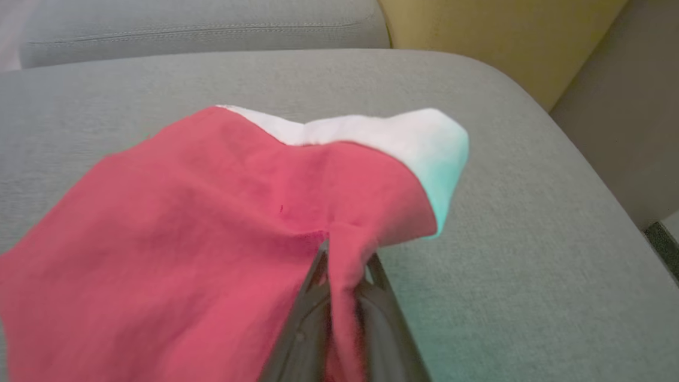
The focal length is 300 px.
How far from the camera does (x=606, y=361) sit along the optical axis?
0.142 meters

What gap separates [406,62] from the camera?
33.1cm

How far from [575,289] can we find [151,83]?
14.23 inches

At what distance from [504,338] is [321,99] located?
222 mm

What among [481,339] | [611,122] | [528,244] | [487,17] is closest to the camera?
[481,339]

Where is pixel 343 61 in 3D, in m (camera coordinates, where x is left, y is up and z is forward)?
(-0.004, 0.134, 0.322)

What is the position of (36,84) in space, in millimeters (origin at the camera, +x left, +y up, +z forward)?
(272, 97, 265)

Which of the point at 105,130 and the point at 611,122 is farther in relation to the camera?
the point at 611,122

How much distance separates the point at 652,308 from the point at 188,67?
1.343 ft

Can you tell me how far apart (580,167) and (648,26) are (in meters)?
0.342

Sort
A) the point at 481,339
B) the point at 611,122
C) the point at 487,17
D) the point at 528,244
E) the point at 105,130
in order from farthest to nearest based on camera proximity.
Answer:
the point at 611,122 → the point at 487,17 → the point at 105,130 → the point at 528,244 → the point at 481,339

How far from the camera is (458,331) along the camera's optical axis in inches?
5.74

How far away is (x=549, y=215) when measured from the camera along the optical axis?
0.677ft

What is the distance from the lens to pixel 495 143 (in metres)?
0.249

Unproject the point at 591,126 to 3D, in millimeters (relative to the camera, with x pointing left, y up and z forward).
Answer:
(-425, 110, 494)

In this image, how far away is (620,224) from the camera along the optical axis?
0.209 metres

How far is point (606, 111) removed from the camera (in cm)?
46.8

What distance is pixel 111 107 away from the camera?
0.794 ft

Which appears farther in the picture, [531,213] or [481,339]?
[531,213]

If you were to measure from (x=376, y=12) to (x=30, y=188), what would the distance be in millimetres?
500

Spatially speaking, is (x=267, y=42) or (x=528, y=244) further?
(x=267, y=42)

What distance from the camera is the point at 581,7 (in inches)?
15.92

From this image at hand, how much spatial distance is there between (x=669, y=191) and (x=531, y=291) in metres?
0.493
